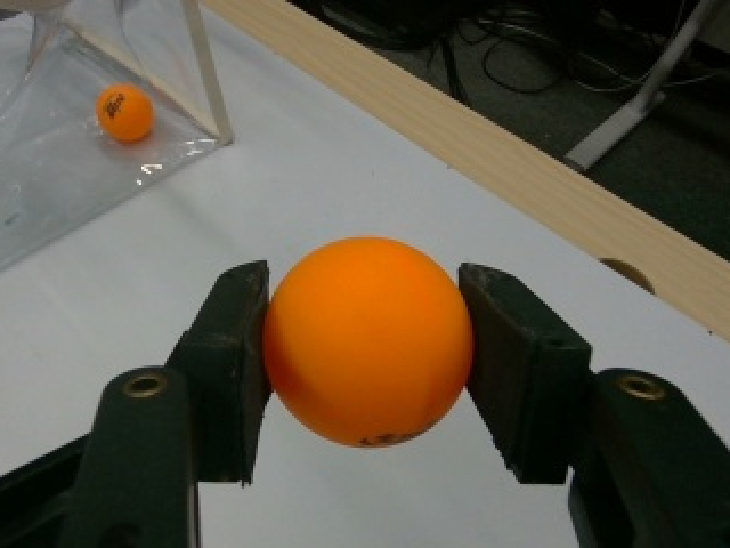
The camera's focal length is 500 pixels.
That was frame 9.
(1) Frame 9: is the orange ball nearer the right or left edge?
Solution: Left.
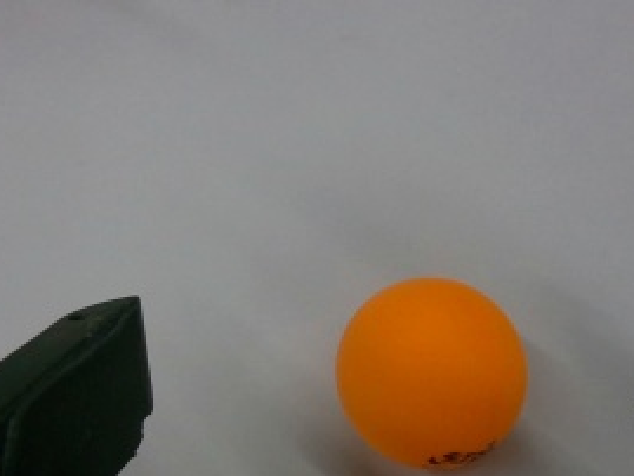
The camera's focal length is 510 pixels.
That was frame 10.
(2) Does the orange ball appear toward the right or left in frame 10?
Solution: Right.
